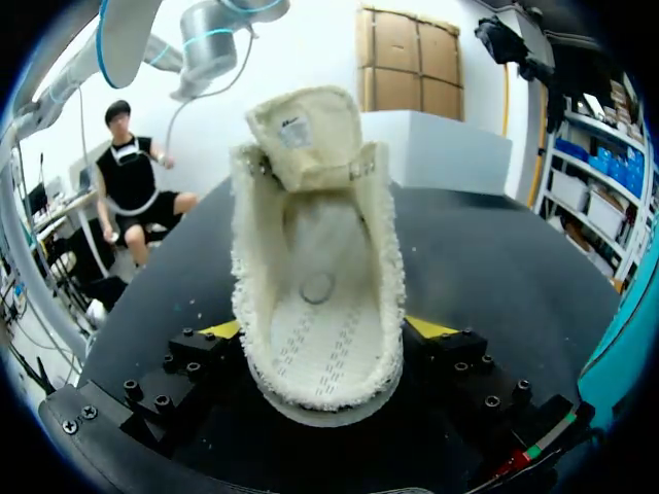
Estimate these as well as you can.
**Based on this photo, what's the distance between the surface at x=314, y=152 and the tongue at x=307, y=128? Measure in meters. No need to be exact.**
approx. 0.02 m

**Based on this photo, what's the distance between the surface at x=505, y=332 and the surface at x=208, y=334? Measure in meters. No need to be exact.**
approx. 0.18 m

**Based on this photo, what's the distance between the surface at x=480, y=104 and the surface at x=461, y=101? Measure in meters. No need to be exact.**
approx. 0.16 m

